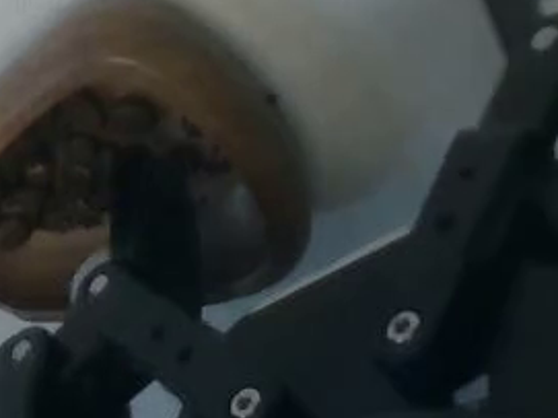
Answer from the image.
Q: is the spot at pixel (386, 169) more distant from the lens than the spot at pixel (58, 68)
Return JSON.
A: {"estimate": true}
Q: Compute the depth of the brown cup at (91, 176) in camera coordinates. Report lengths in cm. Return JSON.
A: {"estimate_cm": 28.7}
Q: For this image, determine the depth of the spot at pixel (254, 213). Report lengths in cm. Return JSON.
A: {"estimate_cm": 27.9}
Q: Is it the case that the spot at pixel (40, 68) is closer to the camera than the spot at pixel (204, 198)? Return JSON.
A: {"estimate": true}
